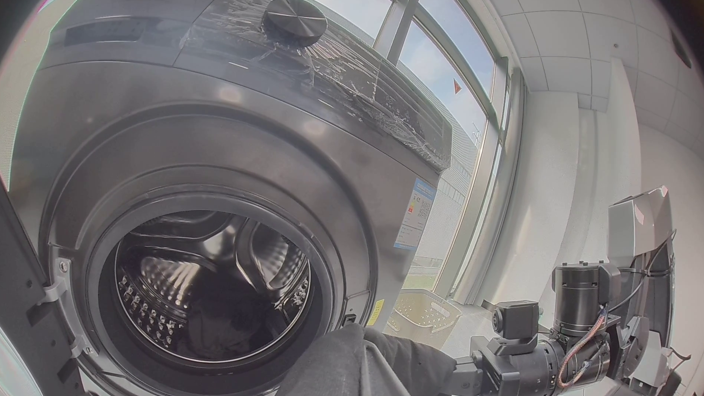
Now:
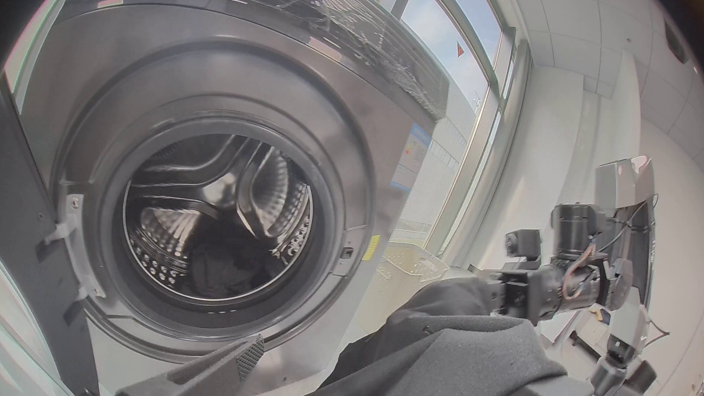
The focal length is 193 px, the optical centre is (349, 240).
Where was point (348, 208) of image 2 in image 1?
[348, 275]
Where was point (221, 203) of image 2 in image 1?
[220, 256]
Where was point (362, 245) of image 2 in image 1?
[365, 311]
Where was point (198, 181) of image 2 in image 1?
[196, 235]
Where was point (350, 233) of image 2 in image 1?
[351, 300]
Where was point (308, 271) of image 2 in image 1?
[307, 339]
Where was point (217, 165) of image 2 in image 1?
[214, 220]
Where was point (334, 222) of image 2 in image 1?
[332, 292]
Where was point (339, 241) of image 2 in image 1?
[339, 310]
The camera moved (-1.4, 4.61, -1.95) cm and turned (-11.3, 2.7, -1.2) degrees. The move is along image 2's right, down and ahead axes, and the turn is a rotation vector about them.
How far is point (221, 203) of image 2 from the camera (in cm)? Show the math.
In image 1: (220, 256)
Lens distortion: too large to triangulate
Depth ≈ 41.6 cm
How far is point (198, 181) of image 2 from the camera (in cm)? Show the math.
In image 1: (196, 235)
Lens distortion: too large to triangulate
Depth ≈ 36.0 cm
